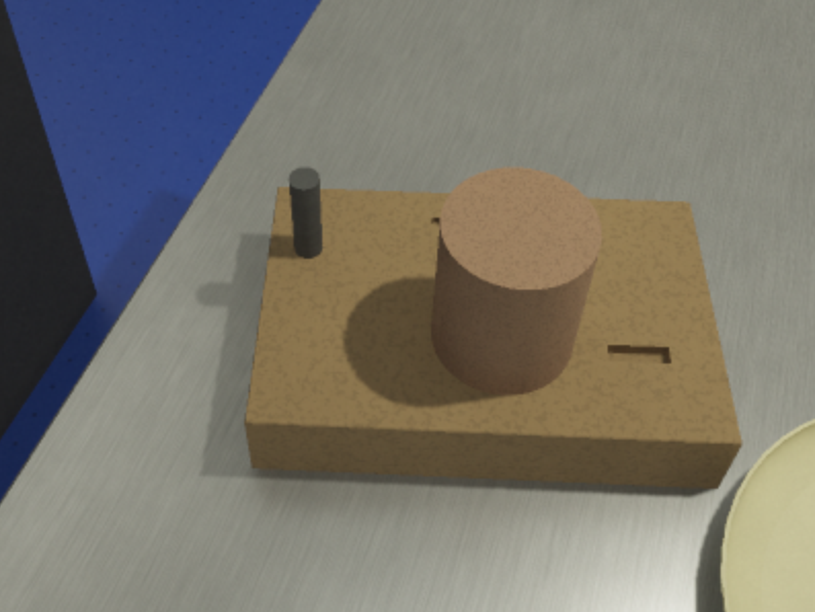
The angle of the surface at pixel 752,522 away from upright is 62°.
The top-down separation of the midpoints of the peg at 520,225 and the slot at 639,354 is 5.2 cm.
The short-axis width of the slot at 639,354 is 0.7 cm.
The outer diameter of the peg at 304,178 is 1.2 cm.
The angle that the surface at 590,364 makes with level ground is 0°.
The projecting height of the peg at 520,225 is 6.3 cm.
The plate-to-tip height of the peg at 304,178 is 4.1 cm.
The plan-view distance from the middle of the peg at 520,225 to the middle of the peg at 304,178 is 8.6 cm.
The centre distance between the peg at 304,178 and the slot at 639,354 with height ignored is 13.6 cm.
